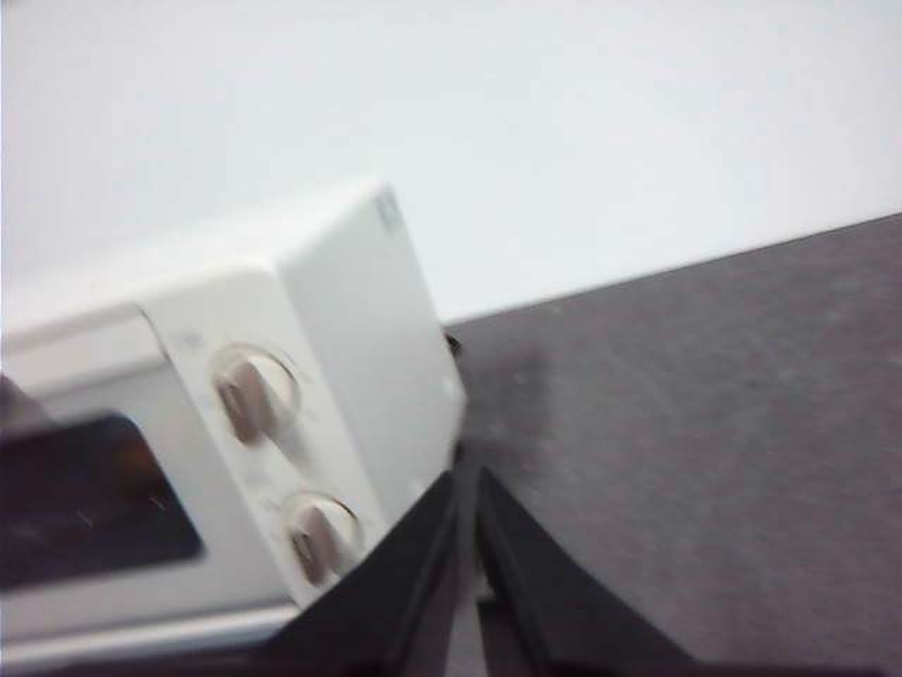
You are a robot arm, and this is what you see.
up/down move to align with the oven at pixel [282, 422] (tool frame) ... 6.4 centimeters down
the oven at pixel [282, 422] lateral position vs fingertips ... 7.9 centimeters to the left
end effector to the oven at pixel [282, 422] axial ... 14.2 centimeters
